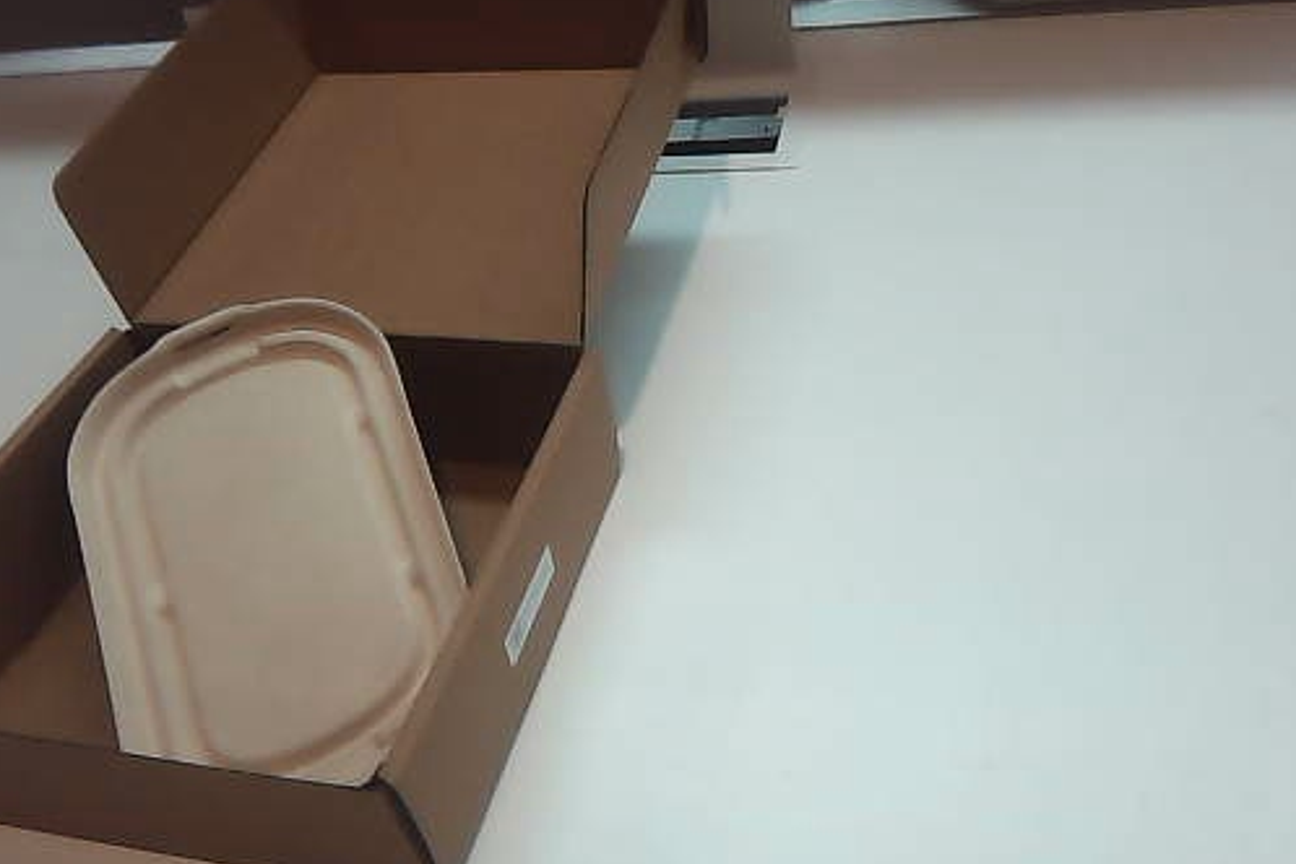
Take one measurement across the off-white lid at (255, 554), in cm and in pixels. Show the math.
Real span ~ 12.5 cm
Opposite edges: (90, 587), (442, 517)
Span in the image = sqrt((442 - 90)**2 + (587 - 517)**2) = 359 px
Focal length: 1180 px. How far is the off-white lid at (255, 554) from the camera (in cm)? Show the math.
Depth = focal length * real span / span in the image = 1180 * 12.5 / 359 = 41.1 cm
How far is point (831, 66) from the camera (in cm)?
66.5
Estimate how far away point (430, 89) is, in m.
0.549
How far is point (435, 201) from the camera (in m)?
0.494
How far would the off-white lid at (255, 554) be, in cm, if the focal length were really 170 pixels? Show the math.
Depth = focal length * real span / span in the image = 170 * 12.5 / 359 = 5.9 cm
